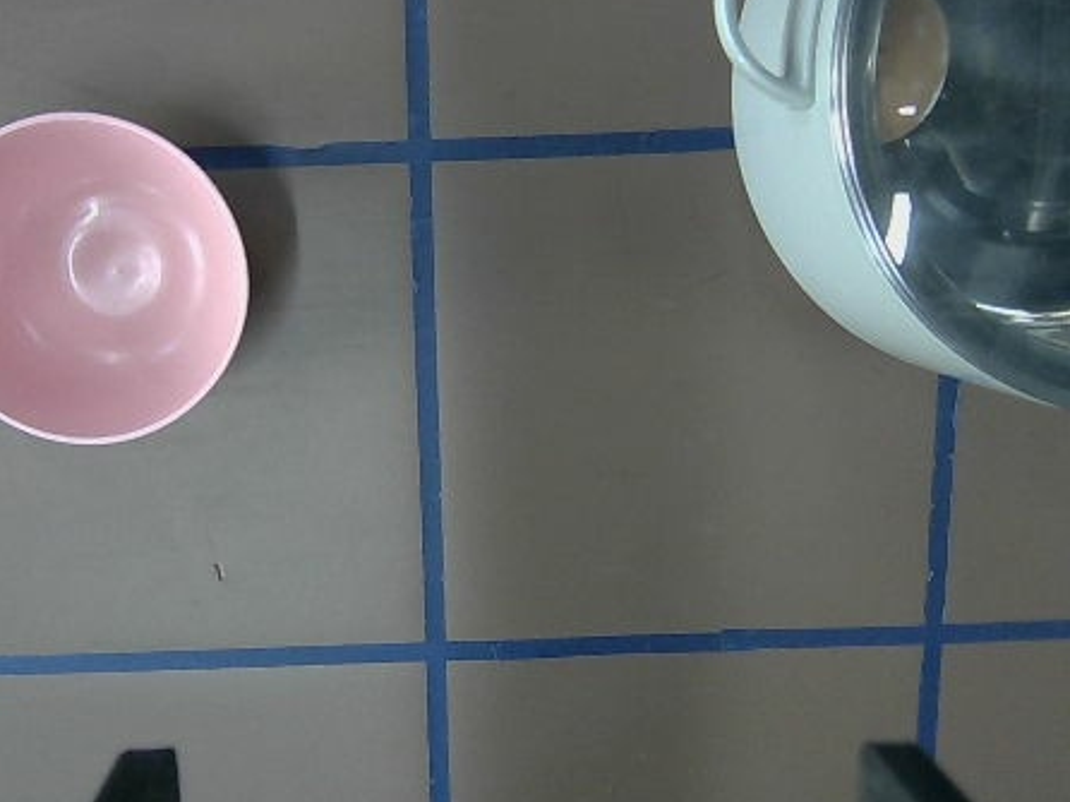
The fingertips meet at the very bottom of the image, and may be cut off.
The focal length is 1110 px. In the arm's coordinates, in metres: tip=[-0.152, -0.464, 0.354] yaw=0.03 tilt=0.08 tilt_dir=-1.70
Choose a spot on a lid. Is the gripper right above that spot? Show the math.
Lid: at (1008, 68)
Going straight down, the gripper lands at: (462, 359)
Offset right in the image ≈ 0.225 m
Offset up in the image ≈ 0.124 m
Image right, in the arm's axes = (cos(yaw), sin(yaw)) = (cos(0.03), sin(0.03)) = (1.000, 0.030)
Image up, in the arm's axes = (-sin(yaw), cos(yaw)) = (-0.030, 1.000)
Move = offset right × image right + offset up × image up = 0.225 × (1.000, 0.030) + 0.124 × (-0.030, 1.000) = (0.221, 0.131) m
Goal = tip + move = (-0.152, -0.464) + (0.221, 0.131) = (0.069, -0.333) m
Length of the move = √(0.221² + 0.131²) = 0.257 m
Lined up (within 0.02 m)? 0.257 ≥ 0.02, so no
